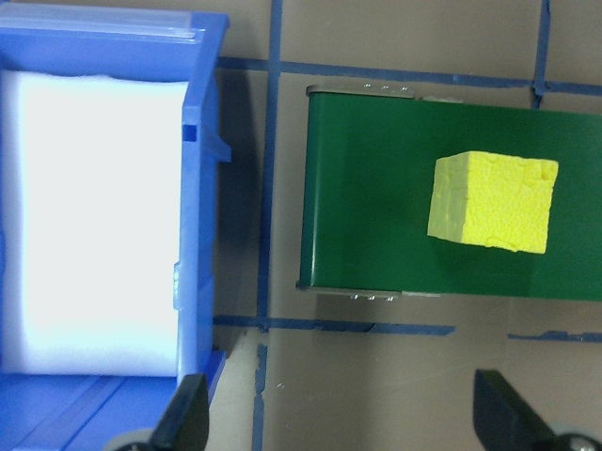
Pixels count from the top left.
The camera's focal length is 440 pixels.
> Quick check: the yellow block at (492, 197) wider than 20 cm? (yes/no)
No.
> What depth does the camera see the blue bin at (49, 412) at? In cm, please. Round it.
32 cm.
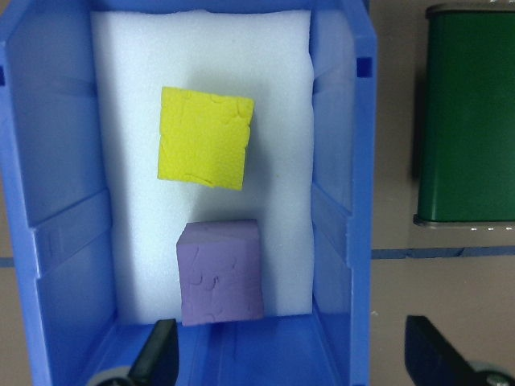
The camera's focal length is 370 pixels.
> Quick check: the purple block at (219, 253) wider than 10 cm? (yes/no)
No.
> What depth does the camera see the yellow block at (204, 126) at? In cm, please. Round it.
24 cm.
